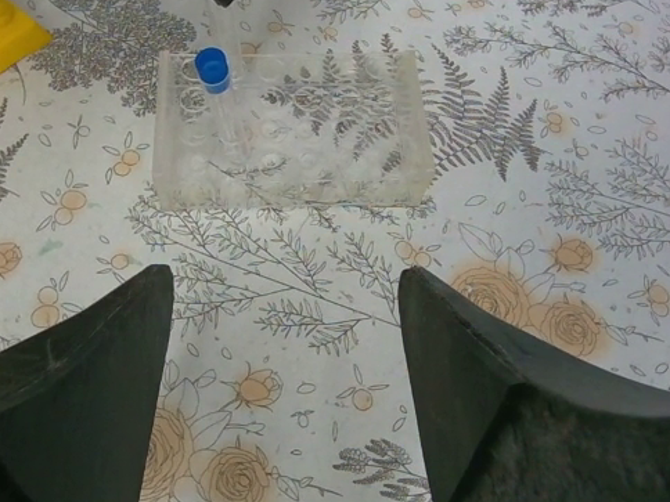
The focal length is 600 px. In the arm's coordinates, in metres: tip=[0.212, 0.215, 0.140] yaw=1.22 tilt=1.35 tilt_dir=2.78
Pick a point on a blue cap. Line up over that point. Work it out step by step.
Blue cap: pixel (211, 61)
Where the gripper would land: (280, 384)
Error right in the picture: about -0.029 m
Error up in the picture: about 0.108 m
Picture right, in the arm's axes = (cos(yaw), sin(yaw)) = (cos(1.22), sin(1.22)) = (0.344, 0.939)
Picture up, in the arm's axes = (-sin(yaw), cos(yaw)) = (-0.939, 0.344)
Move = error right * picture right + error up * picture up = -0.029 * (0.344, 0.939) + 0.108 * (-0.939, 0.344) = (-0.111, 0.010) m
New position = tip + move = (0.212, 0.215) + (-0.111, 0.010) = (0.101, 0.225) m
Length of the move = sqrt((-0.111)^2 + 0.010^2) = 0.111 m
Lined up to begin with (within 0.02 m)? 0.111 >= 0.02, so no
